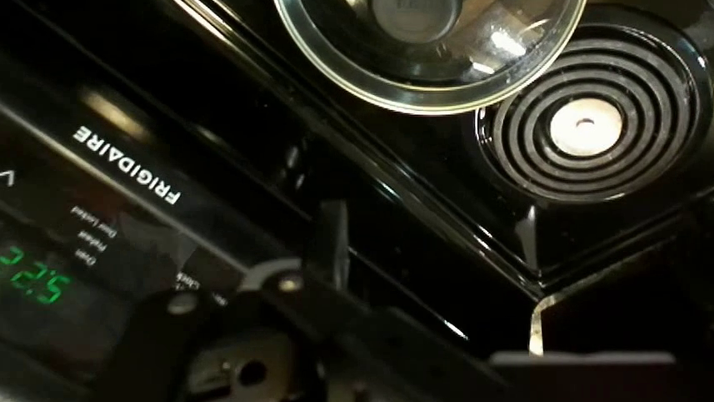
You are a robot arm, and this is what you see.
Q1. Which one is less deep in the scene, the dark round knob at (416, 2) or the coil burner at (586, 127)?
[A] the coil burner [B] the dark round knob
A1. B

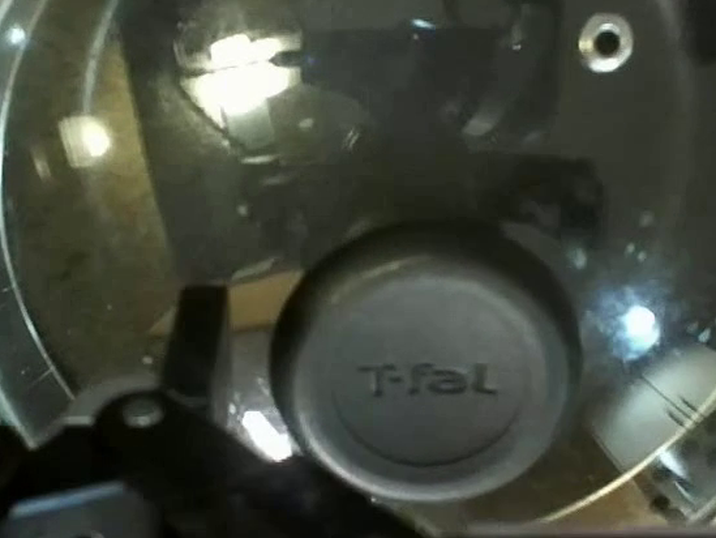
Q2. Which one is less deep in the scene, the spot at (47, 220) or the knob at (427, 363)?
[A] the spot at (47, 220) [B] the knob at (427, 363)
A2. B

